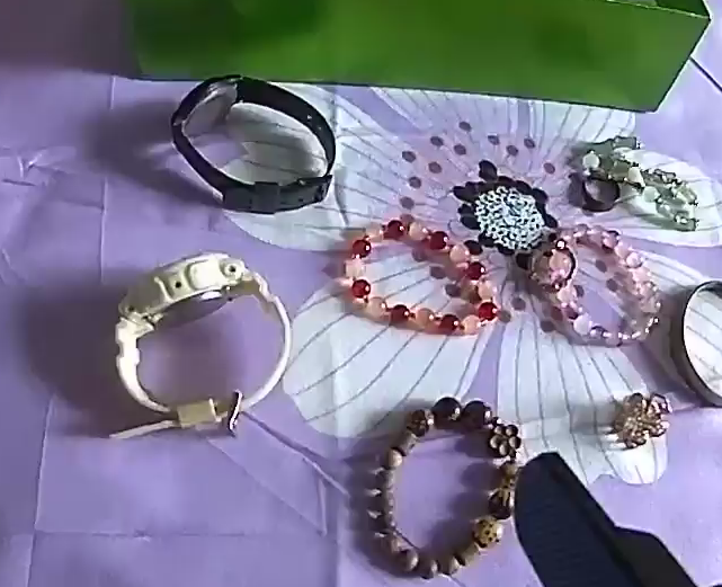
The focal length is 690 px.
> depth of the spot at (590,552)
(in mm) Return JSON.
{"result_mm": 92}
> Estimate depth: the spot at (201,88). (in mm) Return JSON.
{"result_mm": 279}
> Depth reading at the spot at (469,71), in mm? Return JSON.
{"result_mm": 320}
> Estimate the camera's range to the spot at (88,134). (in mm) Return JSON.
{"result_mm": 299}
